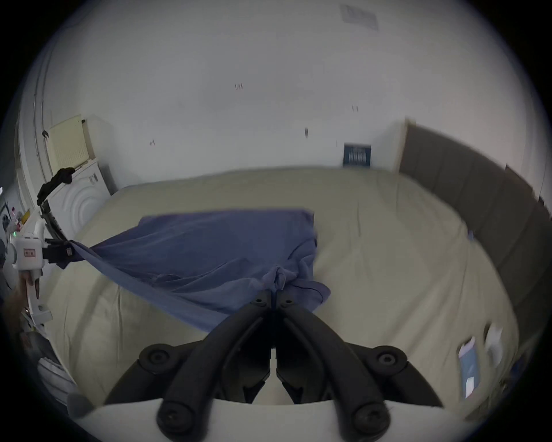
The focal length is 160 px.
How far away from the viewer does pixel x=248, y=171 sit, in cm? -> 66.5 centimeters
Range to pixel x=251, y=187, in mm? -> 545 millimeters
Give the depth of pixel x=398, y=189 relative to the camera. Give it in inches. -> 17.5 inches
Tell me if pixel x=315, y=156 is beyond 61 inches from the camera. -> No
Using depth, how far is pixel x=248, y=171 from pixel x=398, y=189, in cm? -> 58.1 centimeters
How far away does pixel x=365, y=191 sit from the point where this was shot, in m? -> 0.454 meters
